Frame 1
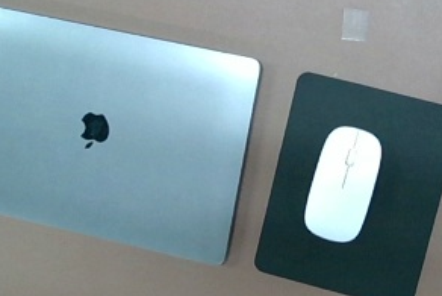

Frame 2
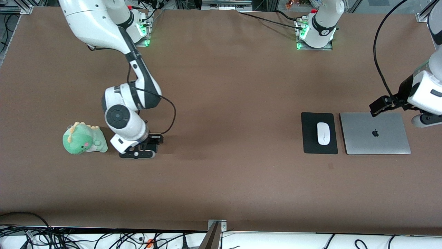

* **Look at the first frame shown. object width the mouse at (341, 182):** 5.9 cm
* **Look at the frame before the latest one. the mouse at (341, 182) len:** 11.5 cm
